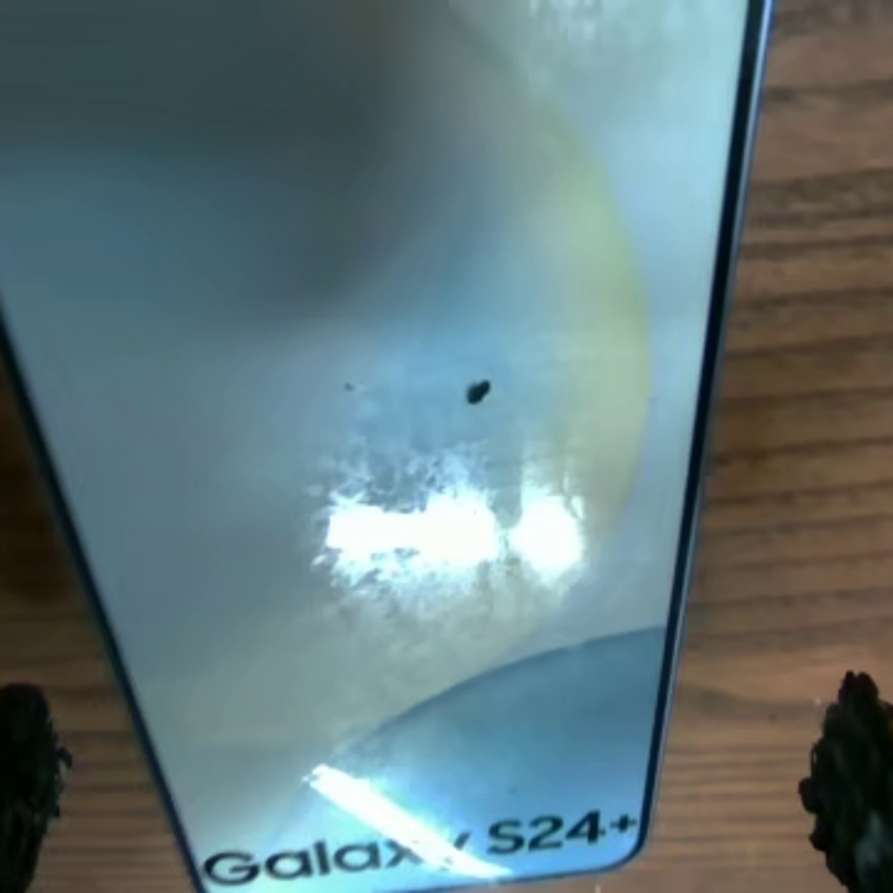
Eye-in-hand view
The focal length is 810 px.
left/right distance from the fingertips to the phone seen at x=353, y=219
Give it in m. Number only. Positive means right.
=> -0.008
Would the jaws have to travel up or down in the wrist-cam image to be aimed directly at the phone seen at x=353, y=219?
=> up
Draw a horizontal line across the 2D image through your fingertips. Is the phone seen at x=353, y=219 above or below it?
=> above
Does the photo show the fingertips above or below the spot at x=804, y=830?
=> above
